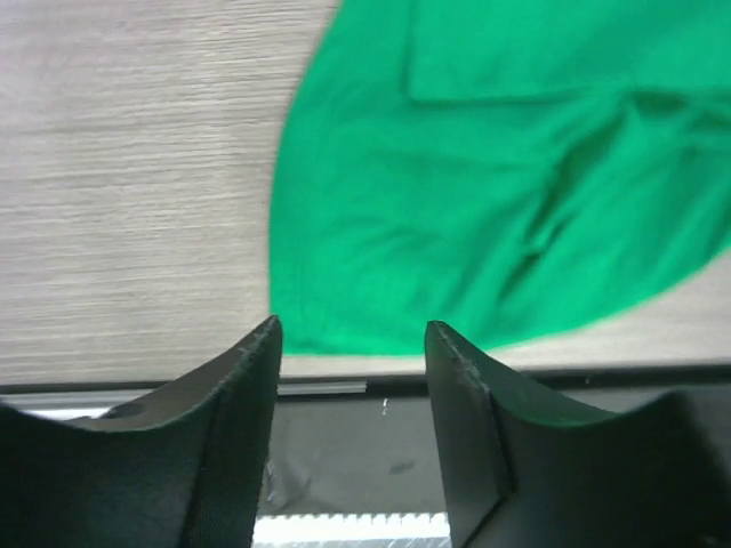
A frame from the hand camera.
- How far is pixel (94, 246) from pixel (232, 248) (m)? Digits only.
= 0.083
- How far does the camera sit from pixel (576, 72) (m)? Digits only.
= 0.217
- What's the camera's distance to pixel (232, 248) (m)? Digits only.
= 0.265
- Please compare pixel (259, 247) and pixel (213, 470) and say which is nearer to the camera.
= pixel (213, 470)
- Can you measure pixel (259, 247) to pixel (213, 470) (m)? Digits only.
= 0.195
